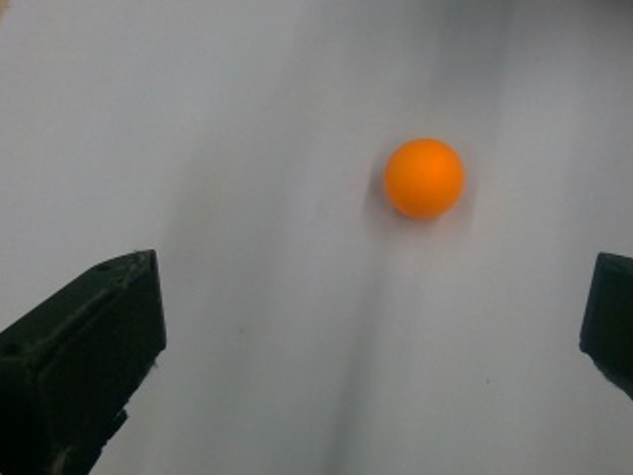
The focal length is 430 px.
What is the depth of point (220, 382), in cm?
22.5
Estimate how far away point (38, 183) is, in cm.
27.4
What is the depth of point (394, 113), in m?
0.257
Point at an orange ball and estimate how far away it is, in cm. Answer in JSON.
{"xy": [426, 171], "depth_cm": 20.5}
